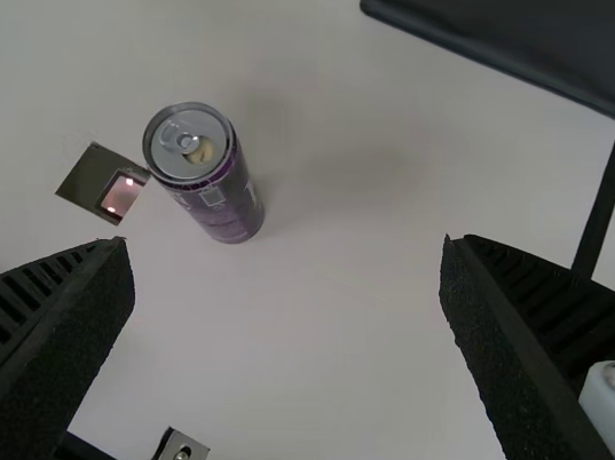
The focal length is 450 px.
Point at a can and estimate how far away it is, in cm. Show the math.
Pixel: (192, 151)
Edges: (166, 189), (244, 159)
Size in the image = √((244 - 166)² + (189 - 159)²) = 84 px
Real size ≈ 5.1 cm
Distance from the camera = focal length · real size / size in the image = 450 · 5.1 / 84 = 27.3 cm
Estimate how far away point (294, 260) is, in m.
0.40
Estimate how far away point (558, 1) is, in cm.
37.1
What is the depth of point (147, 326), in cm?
38.5
